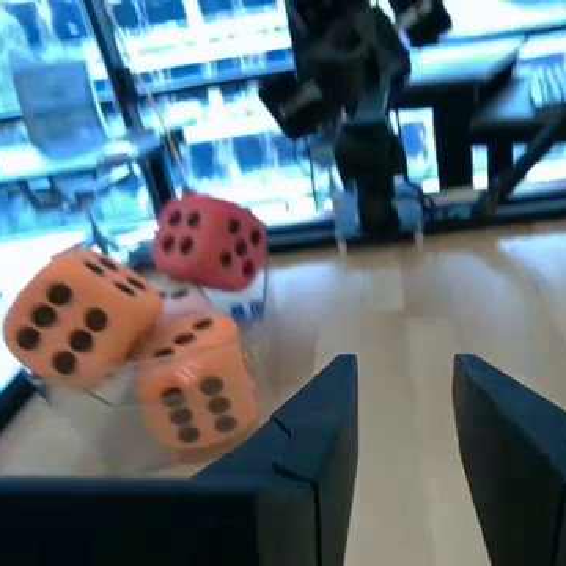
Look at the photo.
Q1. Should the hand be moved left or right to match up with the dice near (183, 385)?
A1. left

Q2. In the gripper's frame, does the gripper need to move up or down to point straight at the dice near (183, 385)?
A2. down

